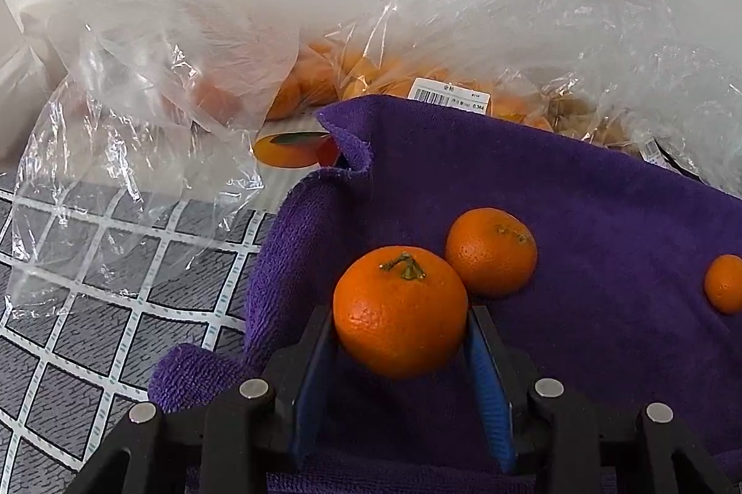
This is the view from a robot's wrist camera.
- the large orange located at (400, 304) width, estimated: 3.9 centimetres
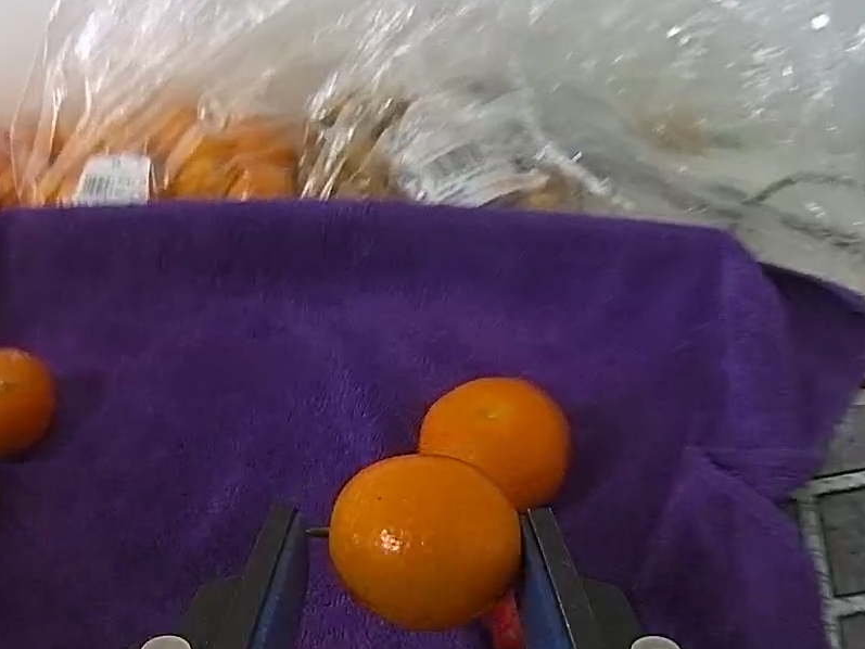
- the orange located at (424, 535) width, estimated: 3.2 centimetres
